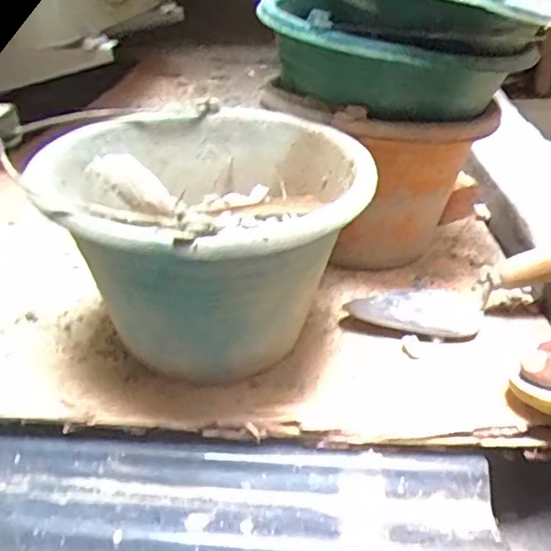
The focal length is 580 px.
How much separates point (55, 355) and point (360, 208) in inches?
12.03

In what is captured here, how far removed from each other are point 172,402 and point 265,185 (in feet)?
0.77

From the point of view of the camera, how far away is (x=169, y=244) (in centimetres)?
35.2

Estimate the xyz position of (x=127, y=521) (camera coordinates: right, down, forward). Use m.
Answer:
(-0.103, 0.171, 0.401)

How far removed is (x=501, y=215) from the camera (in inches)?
30.50

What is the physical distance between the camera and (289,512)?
1.377 feet

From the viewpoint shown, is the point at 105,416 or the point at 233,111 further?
the point at 233,111

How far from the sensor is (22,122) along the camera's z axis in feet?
1.50

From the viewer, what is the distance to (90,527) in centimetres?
39.5

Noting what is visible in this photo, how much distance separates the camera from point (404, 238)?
2.144 ft

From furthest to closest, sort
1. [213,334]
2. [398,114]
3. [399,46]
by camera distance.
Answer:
[398,114] > [399,46] > [213,334]

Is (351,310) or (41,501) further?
(351,310)

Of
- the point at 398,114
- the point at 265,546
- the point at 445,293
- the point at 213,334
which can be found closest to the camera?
the point at 265,546

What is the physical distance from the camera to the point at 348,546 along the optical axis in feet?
1.28

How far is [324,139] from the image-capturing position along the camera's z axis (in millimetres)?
533

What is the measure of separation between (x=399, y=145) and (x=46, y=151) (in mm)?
312

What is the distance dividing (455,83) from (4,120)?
385 millimetres

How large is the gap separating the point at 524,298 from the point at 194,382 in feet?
1.17

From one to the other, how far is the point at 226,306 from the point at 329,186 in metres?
0.17

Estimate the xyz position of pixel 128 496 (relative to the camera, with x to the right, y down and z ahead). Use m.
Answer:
(-0.110, 0.165, 0.433)

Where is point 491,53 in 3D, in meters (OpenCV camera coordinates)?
(0.193, -0.198, 0.516)

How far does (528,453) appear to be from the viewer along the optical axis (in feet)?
1.48

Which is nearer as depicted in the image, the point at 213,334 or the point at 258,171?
the point at 213,334
